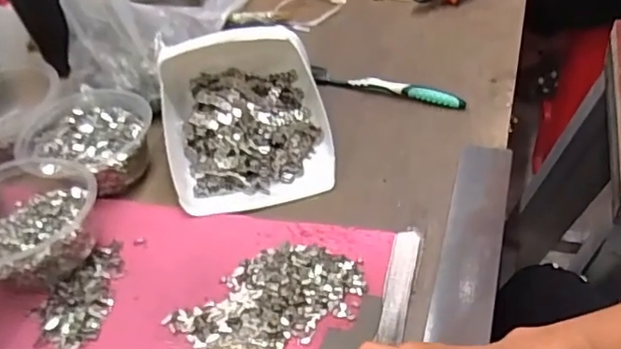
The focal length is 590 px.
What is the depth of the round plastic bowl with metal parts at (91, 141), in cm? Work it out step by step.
Opposite edges: (15, 143), (148, 144)
Physical size ≈ 12.9 cm
Apparent size = √((148 - 15)² + (144 - 143)²) = 133 px
Depth = focal length · physical size / apparent size = 590 · 12.9 / 133 = 57.2 cm
